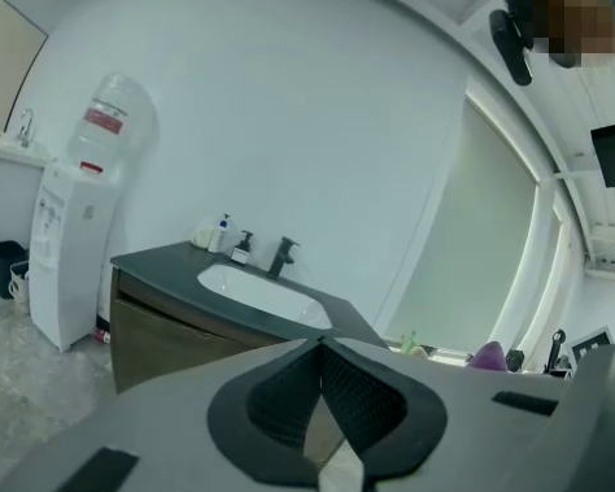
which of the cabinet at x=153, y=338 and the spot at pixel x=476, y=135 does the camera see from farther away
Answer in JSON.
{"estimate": "spot at pixel x=476, y=135"}
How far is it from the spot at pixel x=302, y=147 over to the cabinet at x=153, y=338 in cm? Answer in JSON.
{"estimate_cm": 91.5}
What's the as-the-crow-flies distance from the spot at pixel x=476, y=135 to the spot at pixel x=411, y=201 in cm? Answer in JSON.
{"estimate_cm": 99.0}
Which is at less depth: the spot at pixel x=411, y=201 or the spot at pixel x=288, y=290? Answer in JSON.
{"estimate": "spot at pixel x=288, y=290"}
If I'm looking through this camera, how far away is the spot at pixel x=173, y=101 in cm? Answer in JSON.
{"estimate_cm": 74.5}
